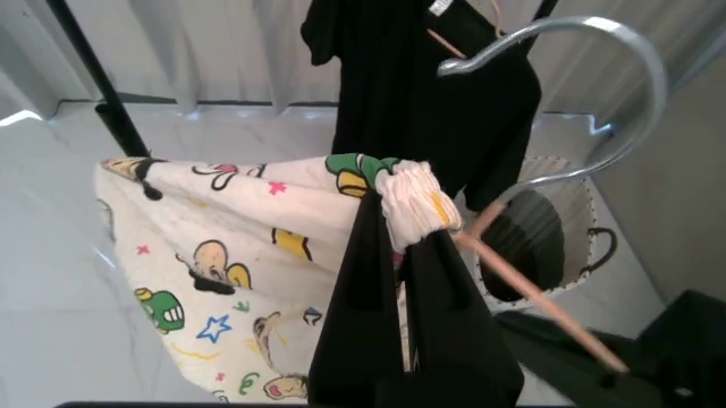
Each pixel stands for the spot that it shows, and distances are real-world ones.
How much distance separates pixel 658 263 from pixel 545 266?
591mm

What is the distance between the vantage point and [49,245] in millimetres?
1223

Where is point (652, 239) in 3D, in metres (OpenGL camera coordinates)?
(1.116, -0.129, -1.398)

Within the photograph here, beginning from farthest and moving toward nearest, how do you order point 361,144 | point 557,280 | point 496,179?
point 557,280
point 361,144
point 496,179

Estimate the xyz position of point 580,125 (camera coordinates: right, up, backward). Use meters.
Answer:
(1.096, 0.406, -1.834)

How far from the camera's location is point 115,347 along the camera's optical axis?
1.09 meters

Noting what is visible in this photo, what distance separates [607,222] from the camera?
60.49 inches

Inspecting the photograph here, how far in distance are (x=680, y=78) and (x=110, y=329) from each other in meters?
2.12

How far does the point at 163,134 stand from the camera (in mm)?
1523

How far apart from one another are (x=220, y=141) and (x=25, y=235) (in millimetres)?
732

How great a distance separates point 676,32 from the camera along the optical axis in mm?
1465

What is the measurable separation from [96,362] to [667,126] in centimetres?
207.8

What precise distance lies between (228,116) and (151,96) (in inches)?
13.16

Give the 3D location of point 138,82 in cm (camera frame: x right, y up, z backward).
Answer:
(-93.3, 52.0, -152.5)

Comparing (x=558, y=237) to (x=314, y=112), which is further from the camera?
(x=314, y=112)

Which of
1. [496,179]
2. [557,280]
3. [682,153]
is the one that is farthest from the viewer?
[682,153]

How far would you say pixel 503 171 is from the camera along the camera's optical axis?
24.30 inches

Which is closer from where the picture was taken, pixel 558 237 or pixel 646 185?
pixel 558 237

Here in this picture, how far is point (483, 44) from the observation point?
1.707 feet

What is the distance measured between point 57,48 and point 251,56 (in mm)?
694

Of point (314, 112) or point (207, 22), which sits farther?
point (314, 112)

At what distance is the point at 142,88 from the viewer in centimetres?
155.0

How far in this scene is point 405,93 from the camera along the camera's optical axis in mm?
671
